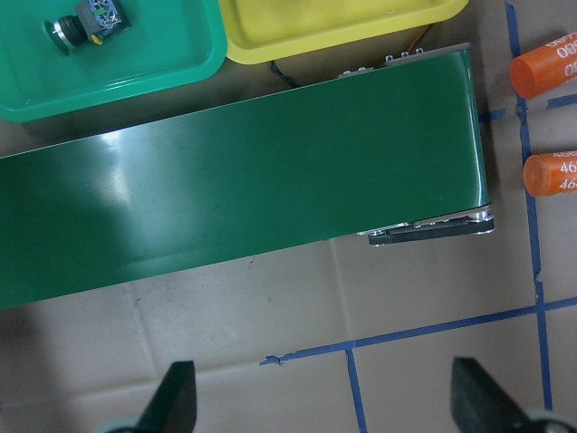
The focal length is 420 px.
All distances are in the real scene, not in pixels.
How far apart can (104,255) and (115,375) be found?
20.0 centimetres

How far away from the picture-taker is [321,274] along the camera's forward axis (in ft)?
1.654

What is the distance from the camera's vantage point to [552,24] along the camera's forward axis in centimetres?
44.2

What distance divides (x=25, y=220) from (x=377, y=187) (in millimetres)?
348

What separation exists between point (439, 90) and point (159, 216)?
29.4 centimetres

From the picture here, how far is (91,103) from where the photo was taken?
1.428ft

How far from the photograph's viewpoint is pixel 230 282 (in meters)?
0.507

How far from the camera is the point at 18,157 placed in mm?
403

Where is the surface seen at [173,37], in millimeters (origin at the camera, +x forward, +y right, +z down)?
(446, -123, -191)

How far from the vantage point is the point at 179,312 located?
0.515m

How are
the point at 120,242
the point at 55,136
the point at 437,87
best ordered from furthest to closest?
the point at 55,136, the point at 120,242, the point at 437,87

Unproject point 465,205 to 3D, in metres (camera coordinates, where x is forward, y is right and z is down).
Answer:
(0.409, 0.173, -0.011)

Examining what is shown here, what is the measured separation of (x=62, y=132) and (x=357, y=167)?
0.330 metres

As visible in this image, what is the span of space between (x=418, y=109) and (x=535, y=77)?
0.133m

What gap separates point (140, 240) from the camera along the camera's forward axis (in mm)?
420

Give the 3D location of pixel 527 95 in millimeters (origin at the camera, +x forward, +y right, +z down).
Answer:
(437, 253, -128)

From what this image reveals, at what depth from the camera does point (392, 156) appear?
0.401 metres

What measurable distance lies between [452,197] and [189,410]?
34.2cm

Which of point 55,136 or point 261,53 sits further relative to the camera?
point 55,136

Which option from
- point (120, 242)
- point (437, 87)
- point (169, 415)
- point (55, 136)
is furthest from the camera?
point (55, 136)

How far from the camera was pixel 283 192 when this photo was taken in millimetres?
408

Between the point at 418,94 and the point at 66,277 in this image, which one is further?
the point at 66,277

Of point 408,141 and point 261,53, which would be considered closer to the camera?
point 408,141
